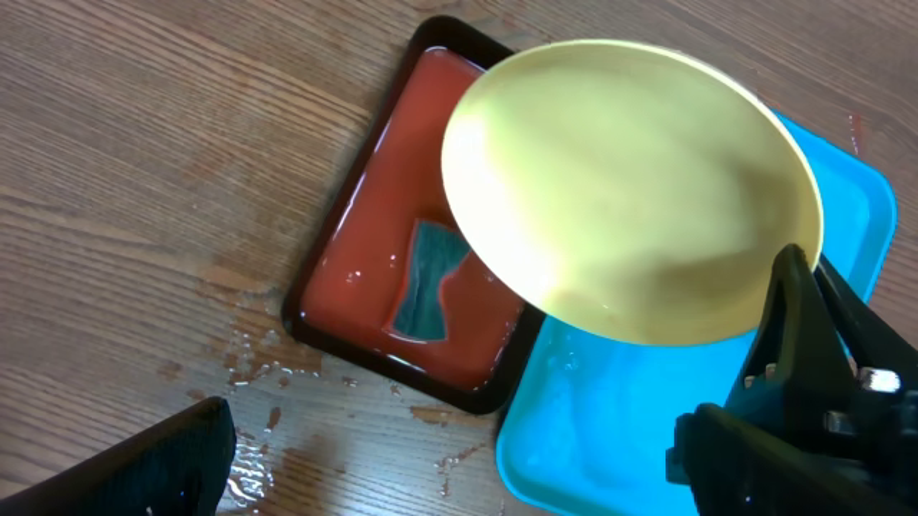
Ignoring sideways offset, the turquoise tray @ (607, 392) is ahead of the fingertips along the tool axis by 25.3 centimeters.
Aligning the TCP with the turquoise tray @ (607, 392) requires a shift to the right.
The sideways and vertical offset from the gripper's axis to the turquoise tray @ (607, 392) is 13.2 centimeters to the right and 21.9 centimeters down.
